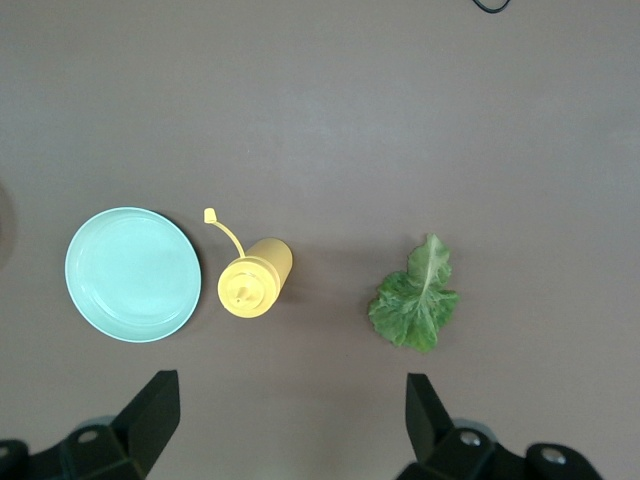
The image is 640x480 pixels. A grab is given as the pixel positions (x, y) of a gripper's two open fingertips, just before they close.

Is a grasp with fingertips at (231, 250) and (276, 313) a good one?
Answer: Yes

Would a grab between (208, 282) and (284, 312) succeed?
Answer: Yes

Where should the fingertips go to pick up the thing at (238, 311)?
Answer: [[222, 259], [280, 309]]

